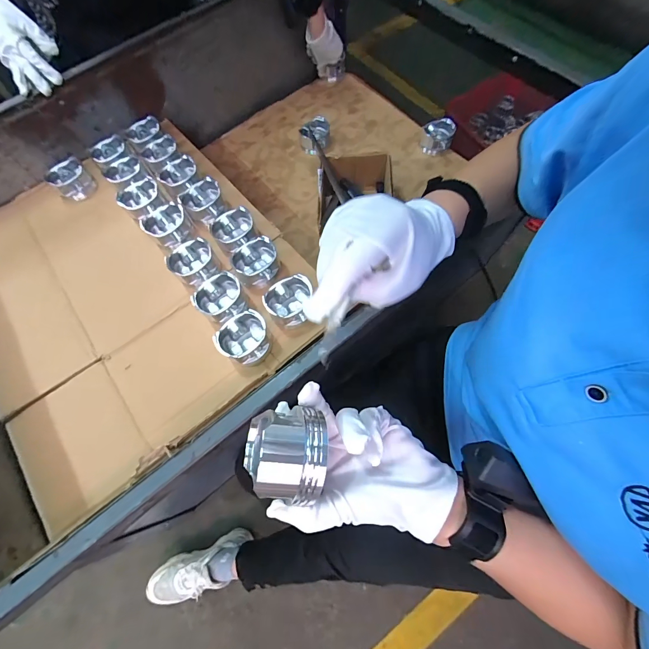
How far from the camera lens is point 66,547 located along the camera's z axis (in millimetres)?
344

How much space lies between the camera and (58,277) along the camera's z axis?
611 mm

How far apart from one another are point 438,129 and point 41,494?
1.008 m

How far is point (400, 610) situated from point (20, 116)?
1.381m

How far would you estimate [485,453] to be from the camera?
266mm

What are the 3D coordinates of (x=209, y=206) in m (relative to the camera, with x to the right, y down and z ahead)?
(-0.207, -0.212, 0.602)

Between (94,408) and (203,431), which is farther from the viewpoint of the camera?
(94,408)

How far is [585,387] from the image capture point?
8.70 inches

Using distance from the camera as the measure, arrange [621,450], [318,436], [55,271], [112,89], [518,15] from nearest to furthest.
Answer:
1. [621,450]
2. [318,436]
3. [518,15]
4. [55,271]
5. [112,89]

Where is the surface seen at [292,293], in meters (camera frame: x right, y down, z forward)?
(-0.051, -0.049, 0.529)

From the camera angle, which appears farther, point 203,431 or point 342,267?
point 203,431

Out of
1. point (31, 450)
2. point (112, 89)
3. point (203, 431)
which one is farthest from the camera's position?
point (112, 89)

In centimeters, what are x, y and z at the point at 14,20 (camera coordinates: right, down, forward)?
(-53.8, -52.6, 58.0)

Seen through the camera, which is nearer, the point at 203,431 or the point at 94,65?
the point at 203,431

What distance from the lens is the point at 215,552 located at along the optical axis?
0.838m

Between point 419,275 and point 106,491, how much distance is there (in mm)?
499

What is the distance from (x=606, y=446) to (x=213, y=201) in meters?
0.619

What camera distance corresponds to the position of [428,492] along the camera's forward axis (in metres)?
0.265

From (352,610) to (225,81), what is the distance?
1379mm

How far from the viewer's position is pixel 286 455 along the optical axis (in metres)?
0.255

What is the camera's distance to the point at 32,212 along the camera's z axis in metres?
0.673

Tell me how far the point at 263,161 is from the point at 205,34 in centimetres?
26.1

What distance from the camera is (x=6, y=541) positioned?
0.404 m
